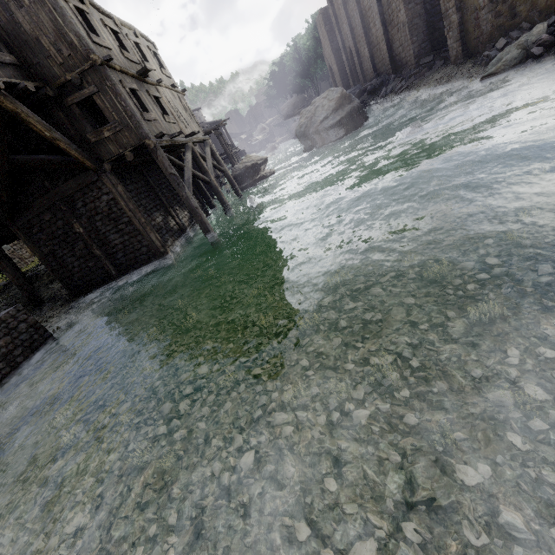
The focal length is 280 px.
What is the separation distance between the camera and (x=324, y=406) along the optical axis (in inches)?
142

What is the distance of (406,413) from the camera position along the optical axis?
3.10m

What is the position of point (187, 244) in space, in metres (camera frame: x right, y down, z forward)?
(-4.63, -1.68, 14.32)

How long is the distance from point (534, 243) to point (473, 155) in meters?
5.24

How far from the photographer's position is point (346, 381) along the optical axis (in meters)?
3.61

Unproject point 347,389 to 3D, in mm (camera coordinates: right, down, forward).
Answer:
(909, 1463, 3615)

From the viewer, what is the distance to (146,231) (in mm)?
11891

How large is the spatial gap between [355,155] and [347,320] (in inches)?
520

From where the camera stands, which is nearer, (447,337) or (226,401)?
(447,337)

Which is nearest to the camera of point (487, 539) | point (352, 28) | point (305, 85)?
point (487, 539)

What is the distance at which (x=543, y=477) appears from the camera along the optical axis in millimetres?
2221

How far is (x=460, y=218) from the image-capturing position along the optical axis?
5879 millimetres

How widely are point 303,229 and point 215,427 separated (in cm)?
689

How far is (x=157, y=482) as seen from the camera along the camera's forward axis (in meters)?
3.68

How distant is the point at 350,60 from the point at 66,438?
1811 inches

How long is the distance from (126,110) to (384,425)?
12.4 metres

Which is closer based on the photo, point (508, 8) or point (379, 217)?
point (379, 217)

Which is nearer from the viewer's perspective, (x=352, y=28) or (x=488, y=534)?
(x=488, y=534)

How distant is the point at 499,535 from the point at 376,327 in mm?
2554

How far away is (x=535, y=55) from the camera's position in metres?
11.2

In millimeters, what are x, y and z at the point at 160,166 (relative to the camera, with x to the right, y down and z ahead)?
(-4610, -4405, 10969)

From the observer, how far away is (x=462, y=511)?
2287 millimetres

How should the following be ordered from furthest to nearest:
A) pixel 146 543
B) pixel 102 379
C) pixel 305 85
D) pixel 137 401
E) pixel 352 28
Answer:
pixel 305 85
pixel 352 28
pixel 102 379
pixel 137 401
pixel 146 543
